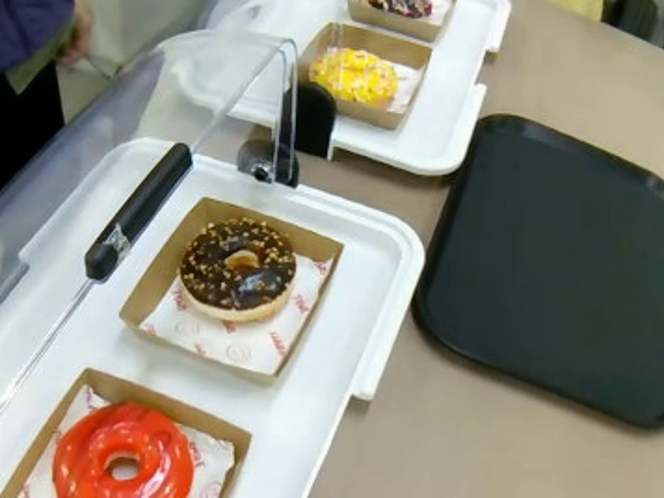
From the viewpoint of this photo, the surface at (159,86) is 44.6 centimeters away.
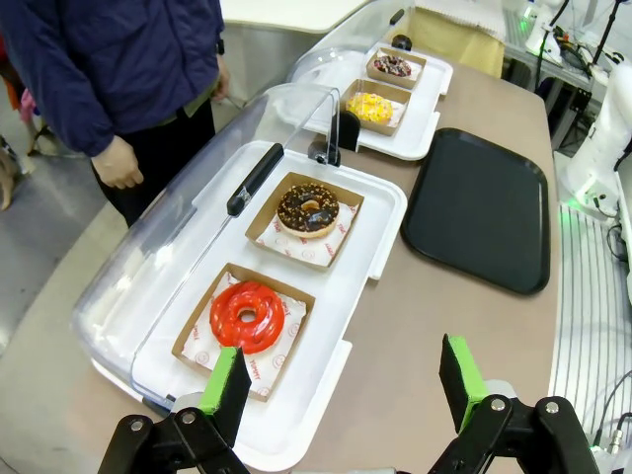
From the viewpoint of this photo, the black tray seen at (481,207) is 58.5 centimeters away.
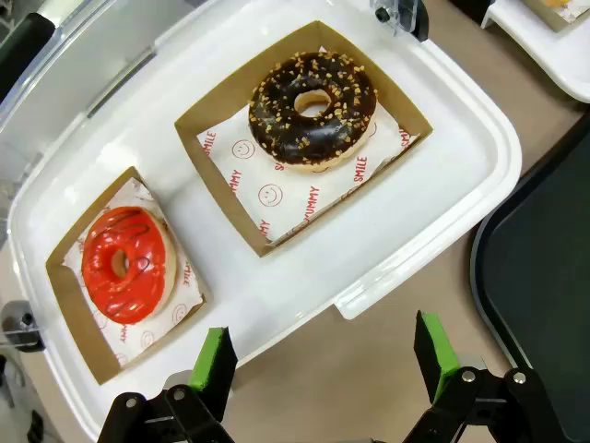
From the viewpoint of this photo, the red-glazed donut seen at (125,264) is 25.4 centimeters away.
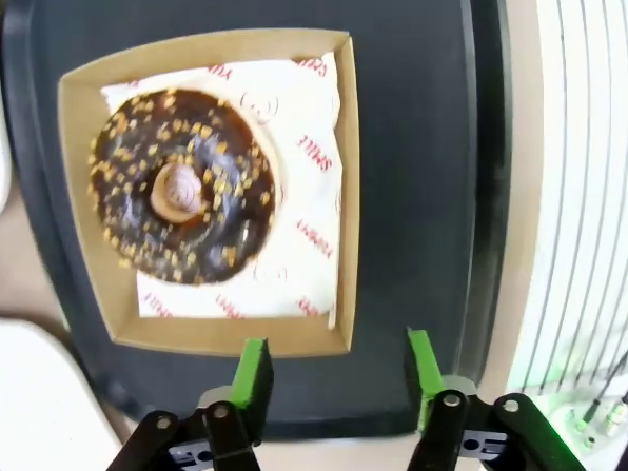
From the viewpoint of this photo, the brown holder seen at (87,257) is 17.0 centimeters away.
